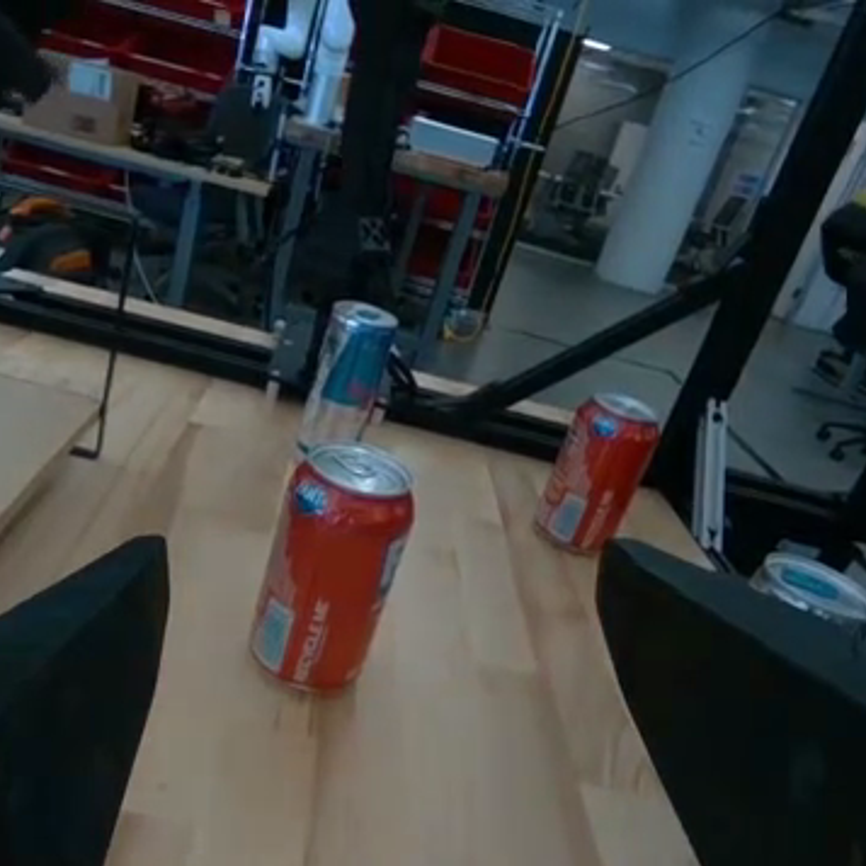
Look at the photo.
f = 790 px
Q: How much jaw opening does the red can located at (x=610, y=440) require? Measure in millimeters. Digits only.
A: 63
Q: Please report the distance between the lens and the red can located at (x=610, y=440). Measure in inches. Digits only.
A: 23.3
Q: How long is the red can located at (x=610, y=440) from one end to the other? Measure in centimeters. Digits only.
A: 12.9
